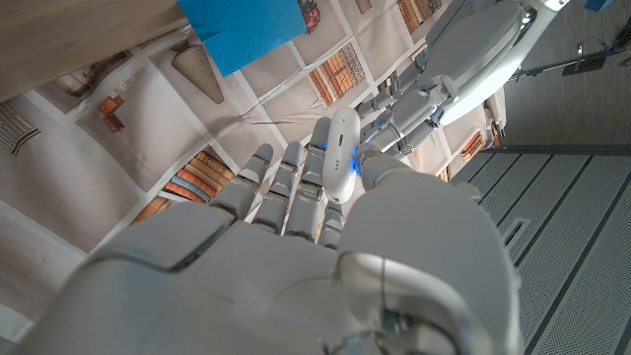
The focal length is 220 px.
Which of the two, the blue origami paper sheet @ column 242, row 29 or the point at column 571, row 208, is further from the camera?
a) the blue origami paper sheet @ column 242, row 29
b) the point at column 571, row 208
b
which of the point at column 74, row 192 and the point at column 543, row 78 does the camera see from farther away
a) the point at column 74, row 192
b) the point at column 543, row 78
b
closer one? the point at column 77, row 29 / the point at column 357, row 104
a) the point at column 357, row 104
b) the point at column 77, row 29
b
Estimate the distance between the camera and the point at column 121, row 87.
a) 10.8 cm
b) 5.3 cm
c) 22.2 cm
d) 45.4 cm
d
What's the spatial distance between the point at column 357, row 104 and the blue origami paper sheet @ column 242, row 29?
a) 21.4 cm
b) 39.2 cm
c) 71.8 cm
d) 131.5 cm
b
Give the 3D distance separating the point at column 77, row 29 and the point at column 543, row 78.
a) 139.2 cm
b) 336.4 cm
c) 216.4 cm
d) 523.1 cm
c
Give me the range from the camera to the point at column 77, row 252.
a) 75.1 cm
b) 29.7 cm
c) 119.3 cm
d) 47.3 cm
d
